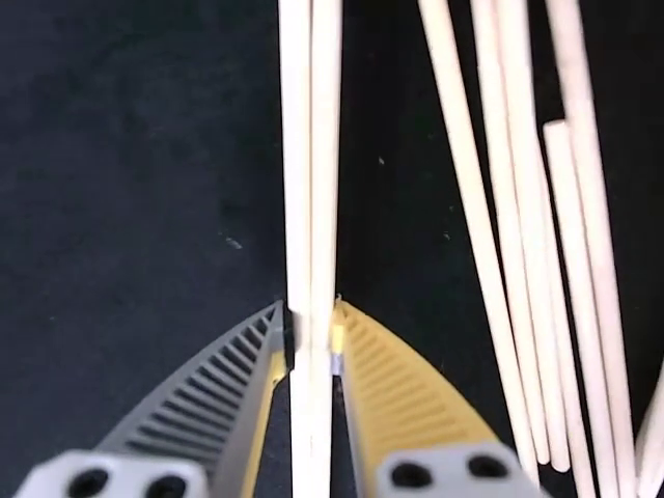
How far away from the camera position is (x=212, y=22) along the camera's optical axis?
0.111 metres

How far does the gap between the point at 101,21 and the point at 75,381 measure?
0.111m

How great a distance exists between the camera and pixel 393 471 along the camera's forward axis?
7.5cm

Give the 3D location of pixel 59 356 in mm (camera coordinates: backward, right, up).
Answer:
(-152, -84, -36)

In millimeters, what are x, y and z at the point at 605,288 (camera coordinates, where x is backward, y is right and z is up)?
(-135, 81, -13)

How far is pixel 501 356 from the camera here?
14.6cm

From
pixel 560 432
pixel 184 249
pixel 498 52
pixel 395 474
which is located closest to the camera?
pixel 395 474

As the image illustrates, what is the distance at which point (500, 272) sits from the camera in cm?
13.7

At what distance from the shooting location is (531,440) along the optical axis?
0.159 m

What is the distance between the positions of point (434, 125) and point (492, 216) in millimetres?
31

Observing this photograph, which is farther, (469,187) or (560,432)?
(560,432)

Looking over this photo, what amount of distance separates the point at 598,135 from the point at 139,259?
129mm

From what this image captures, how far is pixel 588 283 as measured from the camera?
13.5 centimetres

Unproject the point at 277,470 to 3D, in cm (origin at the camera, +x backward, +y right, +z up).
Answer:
(-17.2, -1.6, -8.2)

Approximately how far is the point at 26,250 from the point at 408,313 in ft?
0.373

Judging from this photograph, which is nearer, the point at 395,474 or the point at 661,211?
the point at 395,474

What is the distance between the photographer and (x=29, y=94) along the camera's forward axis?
4.70 inches

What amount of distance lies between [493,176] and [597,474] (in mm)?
121

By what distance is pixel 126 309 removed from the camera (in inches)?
5.69

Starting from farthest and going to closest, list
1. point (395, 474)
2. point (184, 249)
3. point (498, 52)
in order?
point (184, 249), point (498, 52), point (395, 474)

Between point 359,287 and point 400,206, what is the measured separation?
28mm

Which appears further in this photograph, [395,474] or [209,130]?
[209,130]

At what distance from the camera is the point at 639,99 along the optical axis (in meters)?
0.117
